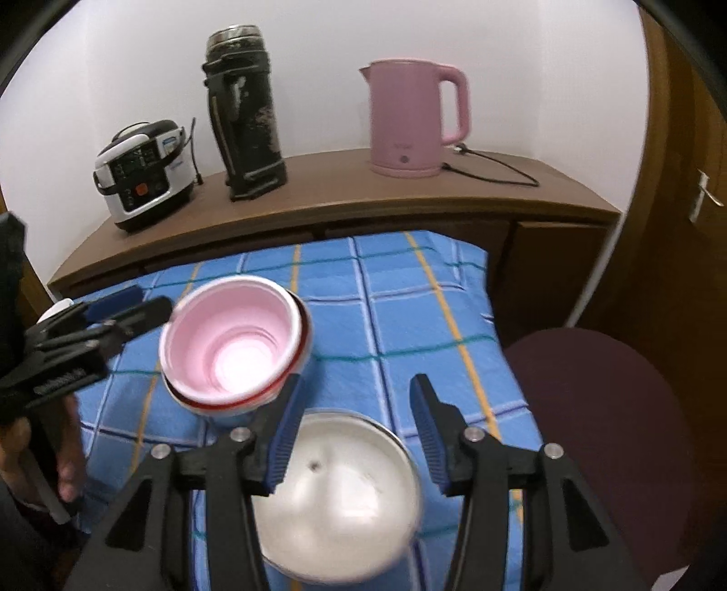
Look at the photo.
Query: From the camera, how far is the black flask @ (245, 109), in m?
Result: 0.332
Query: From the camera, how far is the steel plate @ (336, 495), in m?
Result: 0.152
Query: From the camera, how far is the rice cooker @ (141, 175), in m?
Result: 0.349
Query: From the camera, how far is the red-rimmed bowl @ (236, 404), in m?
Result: 0.152
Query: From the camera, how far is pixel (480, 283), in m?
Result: 0.359
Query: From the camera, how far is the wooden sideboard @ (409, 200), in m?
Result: 0.387
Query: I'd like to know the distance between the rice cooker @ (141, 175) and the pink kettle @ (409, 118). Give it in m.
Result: 0.494
